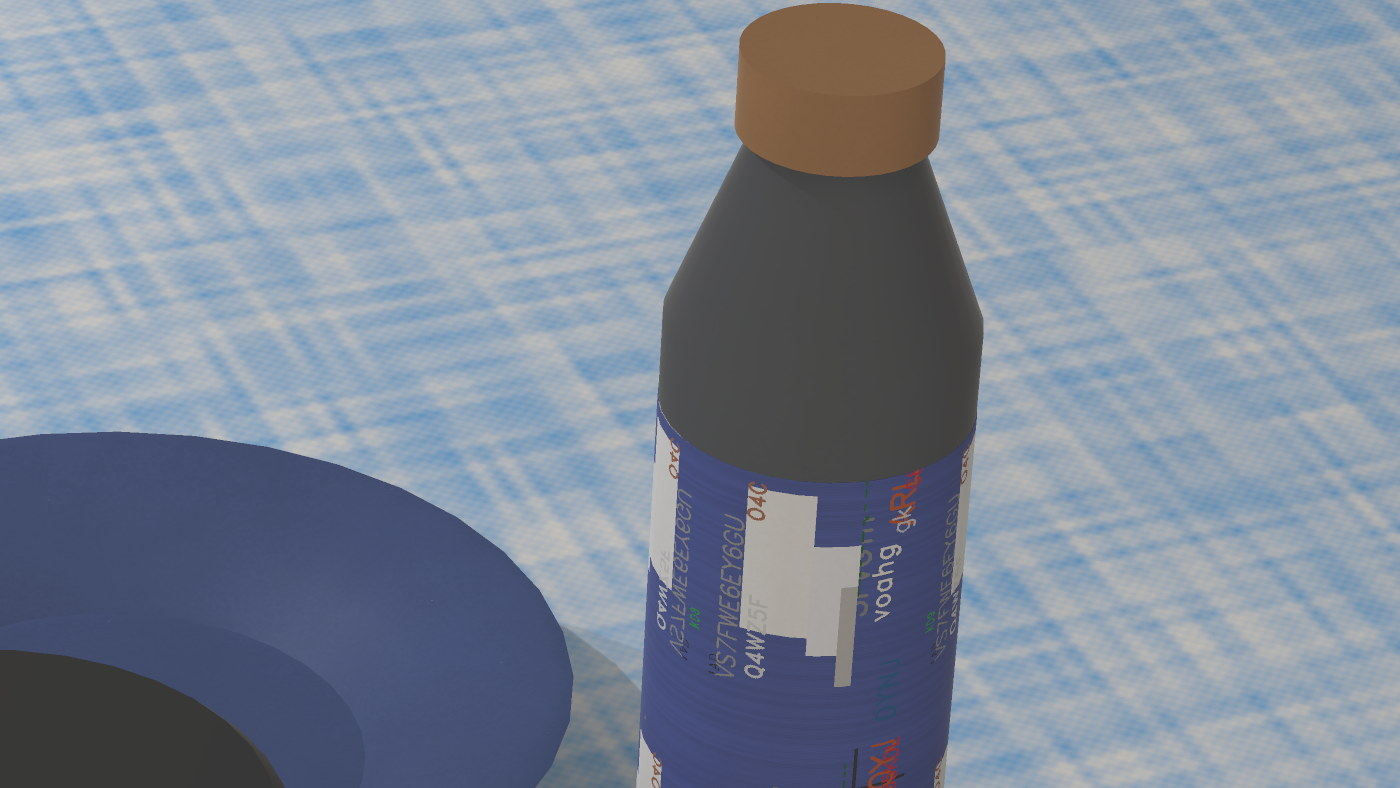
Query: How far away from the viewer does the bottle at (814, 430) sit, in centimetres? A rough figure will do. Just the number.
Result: 78
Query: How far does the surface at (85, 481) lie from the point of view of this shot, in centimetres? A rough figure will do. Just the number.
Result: 91
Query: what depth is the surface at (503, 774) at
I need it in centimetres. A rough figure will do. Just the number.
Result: 84
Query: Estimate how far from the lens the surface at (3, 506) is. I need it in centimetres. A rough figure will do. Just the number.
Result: 91
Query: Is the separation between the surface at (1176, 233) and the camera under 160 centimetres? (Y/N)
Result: Y
